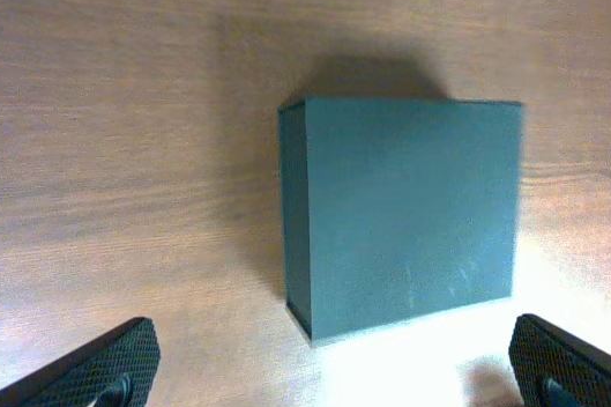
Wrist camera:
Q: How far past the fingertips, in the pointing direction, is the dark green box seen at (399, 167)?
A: 203 millimeters
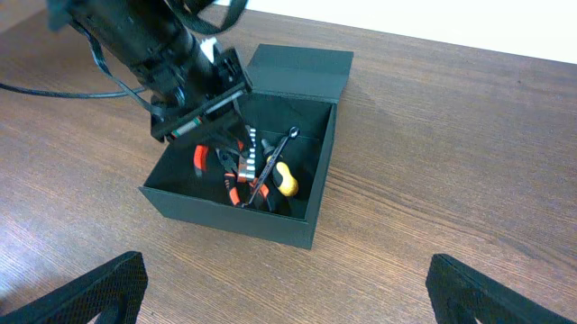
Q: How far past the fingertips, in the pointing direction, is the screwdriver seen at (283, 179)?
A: 271 millimeters
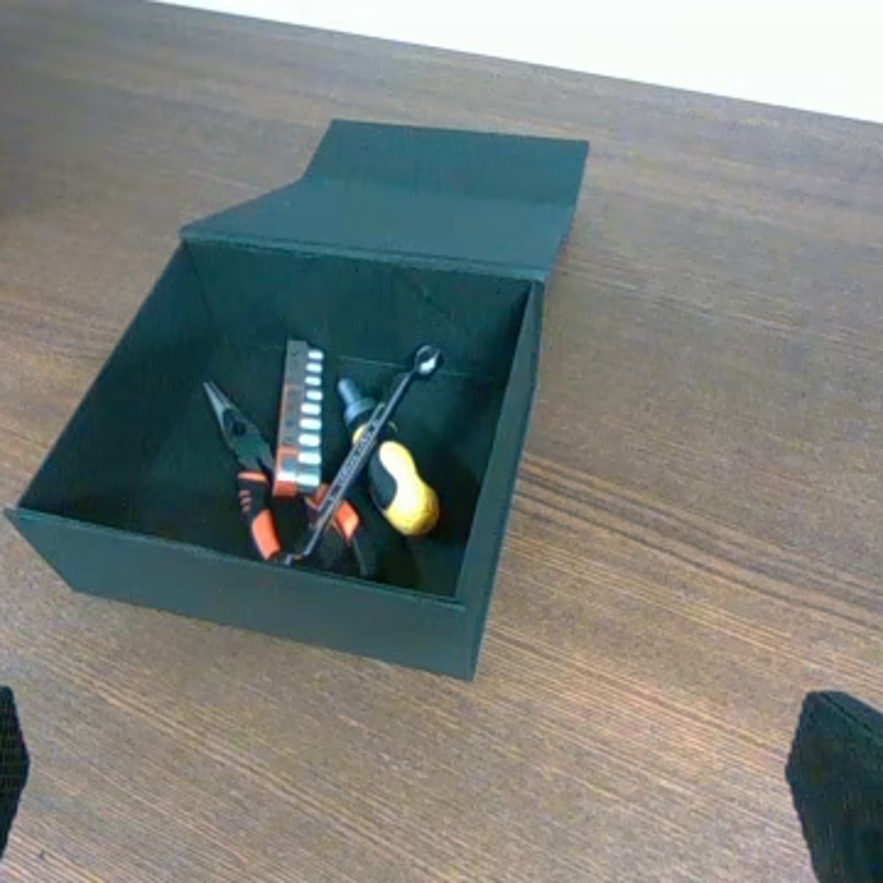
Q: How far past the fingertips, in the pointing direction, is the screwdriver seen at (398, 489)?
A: 271 millimeters
